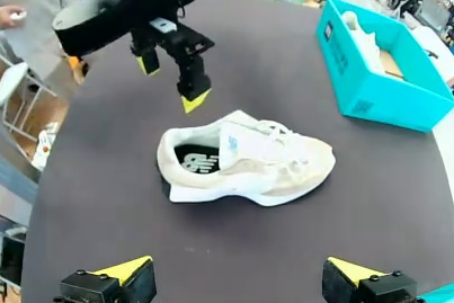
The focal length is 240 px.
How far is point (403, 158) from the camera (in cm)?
46.3
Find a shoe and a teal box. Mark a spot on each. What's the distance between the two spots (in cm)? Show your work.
Shoe: pixel (245, 157), depth ≈ 30.9 cm
Teal box: pixel (416, 101), depth ≈ 41.1 cm
Offset in the image plane ≈ 41.8 cm
Depth offset = 41.1 - 30.9 = 10.2 cm
Distance = sqrt(offset in the image plane^2 + depth offset^2) = sqrt(41.8^2 + 10.2^2) = 43.0 cm
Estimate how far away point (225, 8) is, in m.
0.664
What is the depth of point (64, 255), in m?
0.318
